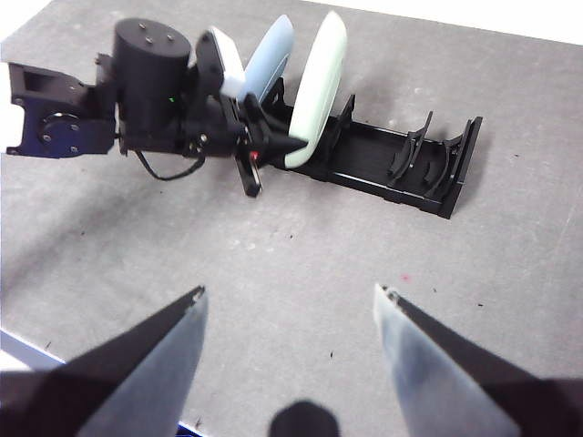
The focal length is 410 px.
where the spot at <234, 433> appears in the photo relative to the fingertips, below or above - Below
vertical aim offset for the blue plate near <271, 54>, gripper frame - Up: 0.08m
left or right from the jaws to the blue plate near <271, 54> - Left
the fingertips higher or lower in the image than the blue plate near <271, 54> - Lower
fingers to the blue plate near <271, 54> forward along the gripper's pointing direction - 0.41m
